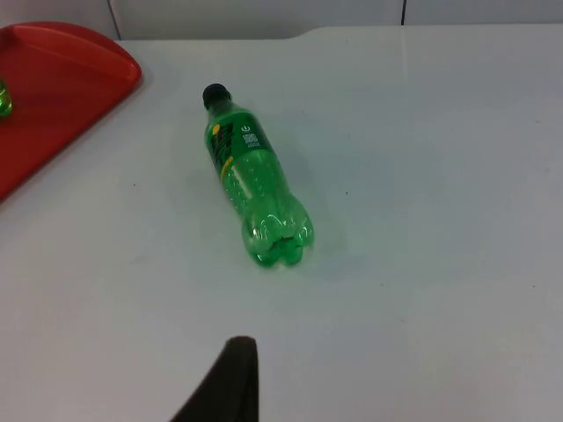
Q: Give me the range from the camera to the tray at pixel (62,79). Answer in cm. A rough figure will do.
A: Roughly 67 centimetres from the viewpoint.
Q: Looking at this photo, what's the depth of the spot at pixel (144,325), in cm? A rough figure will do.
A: The depth is 44 centimetres.
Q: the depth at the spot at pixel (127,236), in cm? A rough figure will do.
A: It's roughly 51 centimetres from the lens.
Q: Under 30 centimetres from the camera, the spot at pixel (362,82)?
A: Nope.
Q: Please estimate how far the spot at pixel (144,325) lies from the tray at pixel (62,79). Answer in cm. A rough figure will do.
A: Roughly 39 centimetres.
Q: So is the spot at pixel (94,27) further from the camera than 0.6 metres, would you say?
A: Yep.
